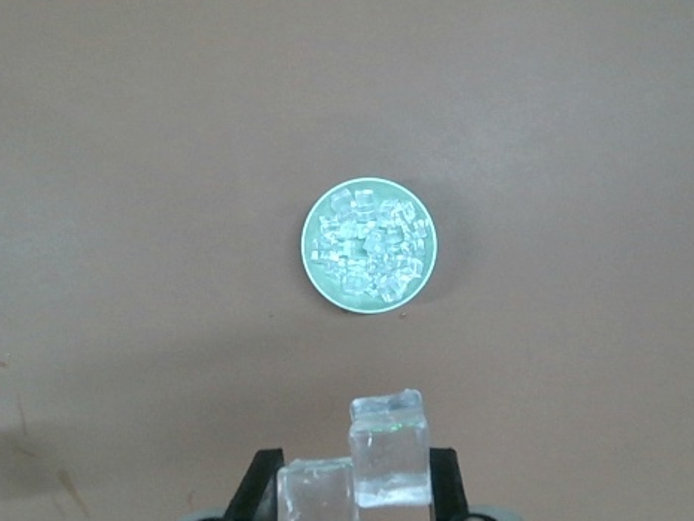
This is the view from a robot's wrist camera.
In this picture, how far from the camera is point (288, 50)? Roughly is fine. 0.62 m
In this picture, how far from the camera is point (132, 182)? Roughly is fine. 0.64 m
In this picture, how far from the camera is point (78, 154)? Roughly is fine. 0.65 m
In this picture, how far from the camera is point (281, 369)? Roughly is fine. 0.64 m
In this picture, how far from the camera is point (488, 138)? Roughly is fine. 0.61 m
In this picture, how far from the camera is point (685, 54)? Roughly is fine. 0.59 m
